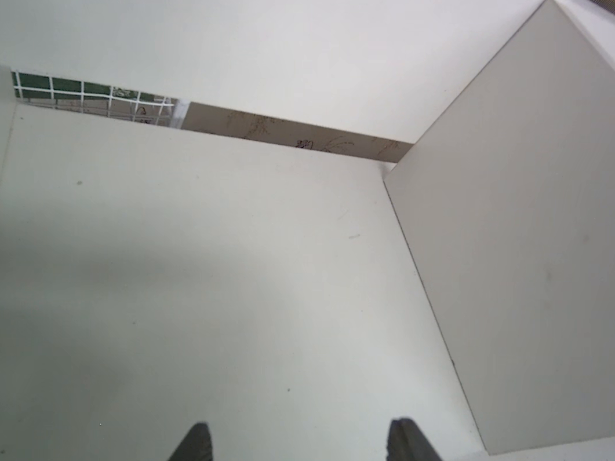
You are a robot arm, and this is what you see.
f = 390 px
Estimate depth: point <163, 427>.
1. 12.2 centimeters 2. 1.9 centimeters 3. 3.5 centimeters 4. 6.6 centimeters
1. 12.2 centimeters
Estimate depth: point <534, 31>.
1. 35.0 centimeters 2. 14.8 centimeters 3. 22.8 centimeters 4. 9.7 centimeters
2. 14.8 centimeters
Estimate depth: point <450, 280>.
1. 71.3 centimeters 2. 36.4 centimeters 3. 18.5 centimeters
3. 18.5 centimeters
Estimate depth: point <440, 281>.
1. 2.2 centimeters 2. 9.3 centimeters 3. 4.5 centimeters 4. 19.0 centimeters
4. 19.0 centimeters
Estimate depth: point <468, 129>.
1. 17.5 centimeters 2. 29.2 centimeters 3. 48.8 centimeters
1. 17.5 centimeters
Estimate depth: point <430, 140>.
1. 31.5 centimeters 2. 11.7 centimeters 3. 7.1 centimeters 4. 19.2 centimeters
4. 19.2 centimeters
